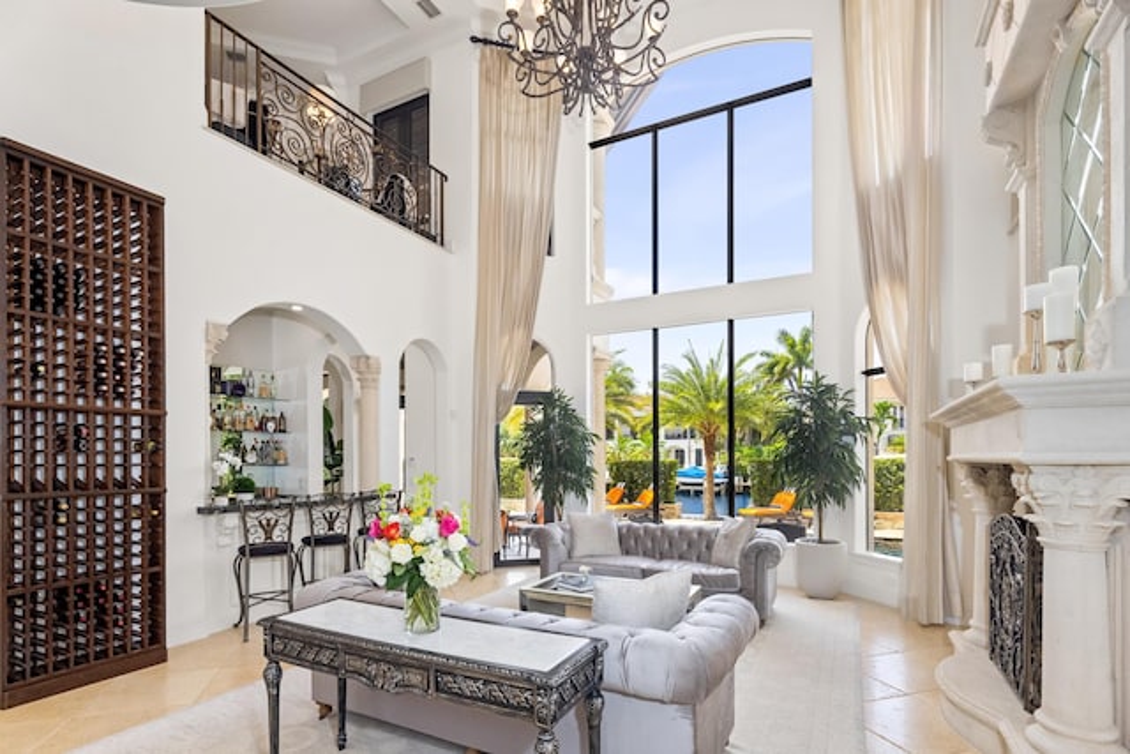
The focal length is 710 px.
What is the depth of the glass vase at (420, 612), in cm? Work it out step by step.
Edges: (422, 585), (422, 634)
True size ≈ 21.3 cm
Size in the image = 634 − 585 = 49 px
Depth = focal length × true size / size in the image = 710 × 21.3 / 49 = 308.6 cm
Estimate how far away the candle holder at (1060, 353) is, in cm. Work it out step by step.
Edges: (1060, 340), (1060, 372)
True size ≈ 13.5 cm
Size in the image = 372 − 340 = 32 px
Depth = focal length × true size / size in the image = 710 × 13.5 / 32 = 299.5 cm
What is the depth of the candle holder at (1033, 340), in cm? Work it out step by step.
Edges: (1033, 309), (1033, 373)
True size ≈ 32.5 cm
Size in the image = 373 − 309 = 64 px
Depth = focal length × true size / size in the image = 710 × 32.5 / 64 = 360.5 cm
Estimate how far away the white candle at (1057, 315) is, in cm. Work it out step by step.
Edges: (1057, 291), (1057, 345)
True size ≈ 21.7 cm
Size in the image = 345 − 291 = 54 px
Depth = focal length × true size / size in the image = 710 × 21.7 / 54 = 285.3 cm
